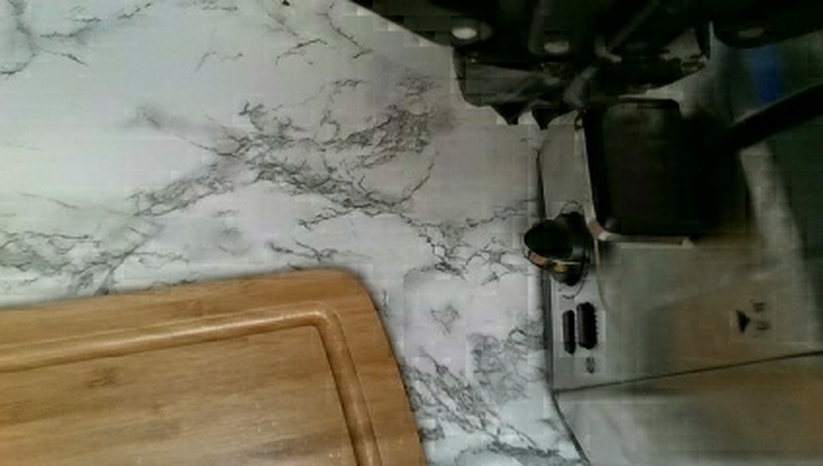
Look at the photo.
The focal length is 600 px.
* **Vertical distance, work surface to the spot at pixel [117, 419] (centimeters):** 1.9
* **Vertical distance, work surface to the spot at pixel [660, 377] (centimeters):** 10.5
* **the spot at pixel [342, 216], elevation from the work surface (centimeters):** 0.0
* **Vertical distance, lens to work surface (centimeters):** 26.8
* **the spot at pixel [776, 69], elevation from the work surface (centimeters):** 16.1
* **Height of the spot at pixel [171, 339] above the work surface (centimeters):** 1.9
